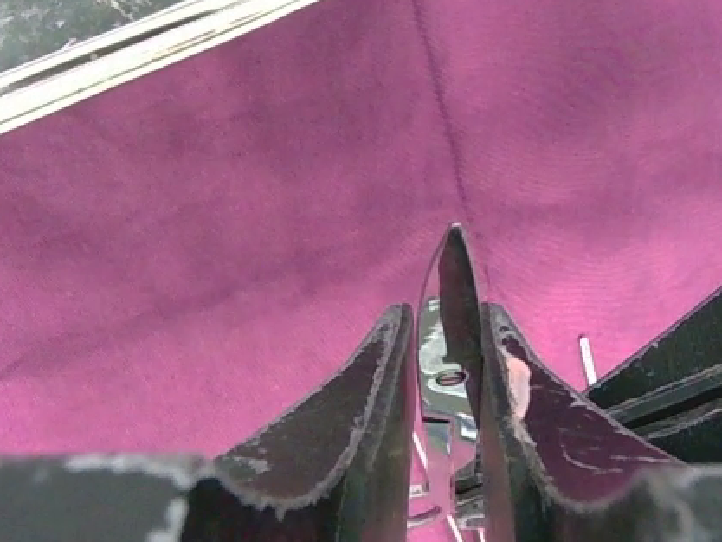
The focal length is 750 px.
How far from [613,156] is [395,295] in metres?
0.10

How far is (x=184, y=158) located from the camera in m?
0.24

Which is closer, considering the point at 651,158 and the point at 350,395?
the point at 350,395

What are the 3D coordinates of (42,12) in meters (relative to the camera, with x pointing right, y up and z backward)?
(-0.088, 0.072, -0.215)

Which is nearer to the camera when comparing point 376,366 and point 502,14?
point 376,366

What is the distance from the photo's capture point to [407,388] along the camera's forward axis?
109 millimetres

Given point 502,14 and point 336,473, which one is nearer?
point 336,473

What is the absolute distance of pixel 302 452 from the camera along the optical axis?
81 mm

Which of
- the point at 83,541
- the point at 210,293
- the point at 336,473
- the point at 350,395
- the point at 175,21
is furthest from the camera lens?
the point at 210,293

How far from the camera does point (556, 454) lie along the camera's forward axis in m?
0.08

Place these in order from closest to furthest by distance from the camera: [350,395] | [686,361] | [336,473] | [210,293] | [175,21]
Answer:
[336,473]
[350,395]
[686,361]
[175,21]
[210,293]

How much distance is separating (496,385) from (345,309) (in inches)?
6.48

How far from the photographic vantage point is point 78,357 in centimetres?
24.1

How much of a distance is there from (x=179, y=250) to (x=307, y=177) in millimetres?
47

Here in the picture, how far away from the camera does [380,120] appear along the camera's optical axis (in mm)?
254

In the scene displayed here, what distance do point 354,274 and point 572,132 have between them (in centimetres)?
10.0

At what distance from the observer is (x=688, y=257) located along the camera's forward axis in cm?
30.6

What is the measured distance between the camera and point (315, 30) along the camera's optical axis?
24.2 centimetres

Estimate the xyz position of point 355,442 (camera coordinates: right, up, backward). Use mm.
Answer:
(0, -19, -84)

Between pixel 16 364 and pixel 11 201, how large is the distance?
1.90 inches

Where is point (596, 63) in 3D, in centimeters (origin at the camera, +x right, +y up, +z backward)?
(9.0, 8.0, -27.5)

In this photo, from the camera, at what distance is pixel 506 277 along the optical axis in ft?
0.92

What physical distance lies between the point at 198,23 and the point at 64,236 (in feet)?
0.31
